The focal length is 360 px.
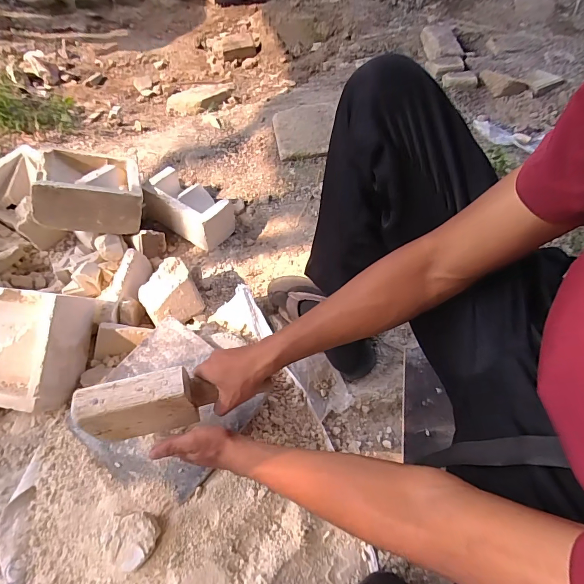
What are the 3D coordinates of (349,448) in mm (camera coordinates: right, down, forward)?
(102, 277, 644)

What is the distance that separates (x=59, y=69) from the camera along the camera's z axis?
5.589ft

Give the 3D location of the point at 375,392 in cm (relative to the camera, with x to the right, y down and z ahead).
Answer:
(15.9, 19.0, 69.2)

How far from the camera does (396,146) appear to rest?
1.436ft

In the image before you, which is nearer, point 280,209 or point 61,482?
point 61,482

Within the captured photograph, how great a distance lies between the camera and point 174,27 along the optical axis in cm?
210.5

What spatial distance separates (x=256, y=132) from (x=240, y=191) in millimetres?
270

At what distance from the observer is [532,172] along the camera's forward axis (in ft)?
0.99

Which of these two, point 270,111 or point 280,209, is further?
point 270,111

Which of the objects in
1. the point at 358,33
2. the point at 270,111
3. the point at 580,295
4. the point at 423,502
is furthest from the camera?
the point at 358,33

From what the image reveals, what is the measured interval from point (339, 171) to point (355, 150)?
0.04 m

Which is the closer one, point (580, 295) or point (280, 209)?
point (580, 295)

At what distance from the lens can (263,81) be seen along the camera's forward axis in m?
1.66

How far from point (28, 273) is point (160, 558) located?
27.81 inches

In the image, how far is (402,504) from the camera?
30.4 cm

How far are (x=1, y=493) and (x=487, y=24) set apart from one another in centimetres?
217.0

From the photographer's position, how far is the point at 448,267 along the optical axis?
38.4cm

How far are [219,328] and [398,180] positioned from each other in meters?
0.47

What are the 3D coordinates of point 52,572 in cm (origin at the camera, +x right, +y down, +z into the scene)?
(-34.0, 39.8, 51.8)

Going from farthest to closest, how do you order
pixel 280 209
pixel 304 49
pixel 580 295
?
pixel 304 49, pixel 280 209, pixel 580 295

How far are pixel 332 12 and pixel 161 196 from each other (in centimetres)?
134.6

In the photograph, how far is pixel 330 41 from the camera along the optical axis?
1.57 metres

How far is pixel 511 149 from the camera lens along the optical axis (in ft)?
3.50
